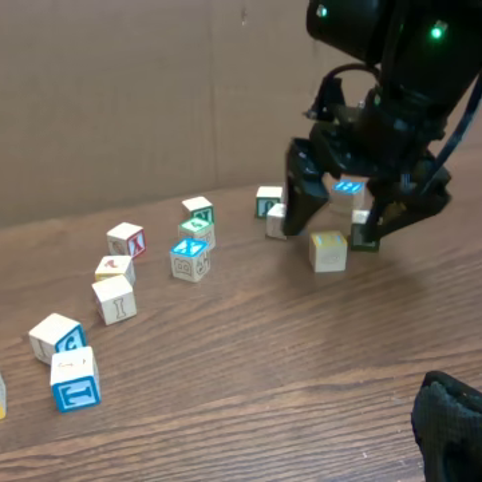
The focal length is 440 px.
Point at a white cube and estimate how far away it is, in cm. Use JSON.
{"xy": [115, 295], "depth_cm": 38.4}
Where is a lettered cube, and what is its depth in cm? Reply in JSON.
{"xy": [76, 395], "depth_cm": 30.6}
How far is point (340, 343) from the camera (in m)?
0.343
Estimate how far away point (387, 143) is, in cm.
32.3
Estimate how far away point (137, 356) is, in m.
0.355
